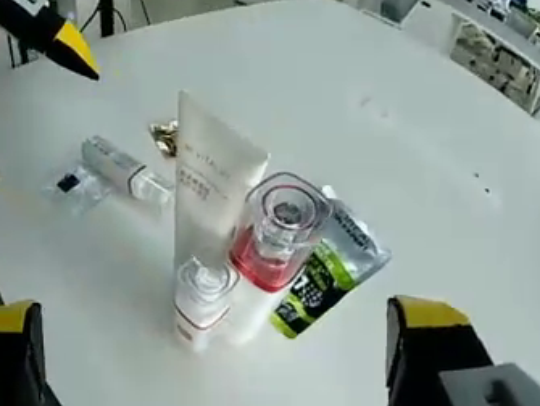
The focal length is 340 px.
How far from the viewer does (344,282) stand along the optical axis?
32.9 cm

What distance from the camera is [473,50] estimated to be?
3521mm

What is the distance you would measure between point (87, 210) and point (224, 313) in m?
0.20

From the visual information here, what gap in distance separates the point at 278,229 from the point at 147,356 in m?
0.17

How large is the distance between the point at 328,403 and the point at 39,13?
37.7cm

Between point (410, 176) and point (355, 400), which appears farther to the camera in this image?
point (410, 176)

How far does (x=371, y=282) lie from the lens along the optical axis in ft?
1.11

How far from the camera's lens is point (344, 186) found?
16.52 inches

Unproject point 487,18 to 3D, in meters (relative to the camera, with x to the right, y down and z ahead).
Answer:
(1.843, -1.358, 2.035)

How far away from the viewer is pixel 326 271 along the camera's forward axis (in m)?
0.33

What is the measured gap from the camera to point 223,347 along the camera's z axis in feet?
0.87

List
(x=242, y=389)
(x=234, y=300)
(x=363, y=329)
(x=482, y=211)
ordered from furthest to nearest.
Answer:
1. (x=482, y=211)
2. (x=363, y=329)
3. (x=242, y=389)
4. (x=234, y=300)

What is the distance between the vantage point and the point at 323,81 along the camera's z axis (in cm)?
58.9

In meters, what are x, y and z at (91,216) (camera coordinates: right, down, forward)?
(-0.179, 0.018, 0.310)

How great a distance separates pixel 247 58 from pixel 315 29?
0.962 feet

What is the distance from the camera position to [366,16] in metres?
0.96

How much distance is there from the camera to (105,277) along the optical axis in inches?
10.85

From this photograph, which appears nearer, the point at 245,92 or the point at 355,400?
the point at 355,400

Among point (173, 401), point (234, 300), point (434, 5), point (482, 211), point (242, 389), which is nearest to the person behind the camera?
point (234, 300)

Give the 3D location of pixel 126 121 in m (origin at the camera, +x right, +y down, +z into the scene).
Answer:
(-0.188, -0.105, 0.410)

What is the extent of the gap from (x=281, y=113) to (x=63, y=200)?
1.063 ft

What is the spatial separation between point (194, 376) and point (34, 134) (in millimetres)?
352

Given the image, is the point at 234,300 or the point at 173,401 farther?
the point at 173,401
